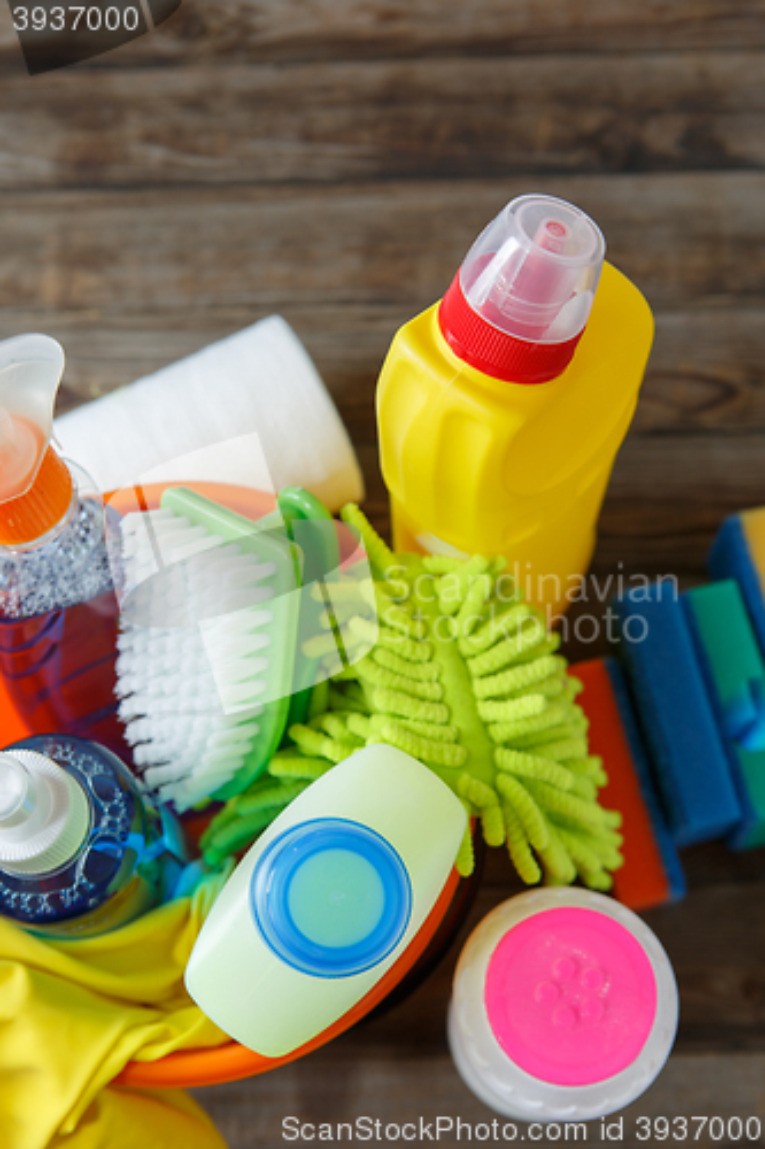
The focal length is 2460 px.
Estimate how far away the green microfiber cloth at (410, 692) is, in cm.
74.6
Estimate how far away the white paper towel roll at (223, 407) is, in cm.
84.2
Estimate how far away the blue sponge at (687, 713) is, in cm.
83.1
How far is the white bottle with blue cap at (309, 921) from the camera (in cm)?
70.2
